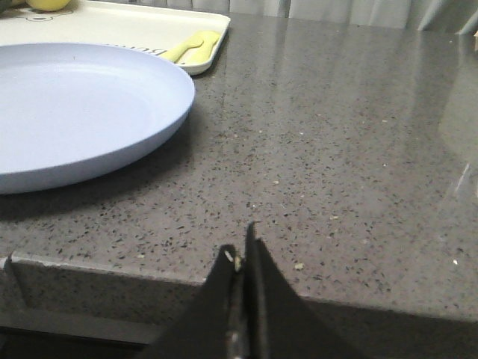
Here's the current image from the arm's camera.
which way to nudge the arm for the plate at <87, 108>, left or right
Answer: Left
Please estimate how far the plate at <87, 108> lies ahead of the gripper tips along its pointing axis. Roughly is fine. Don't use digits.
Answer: Twenty-one centimetres
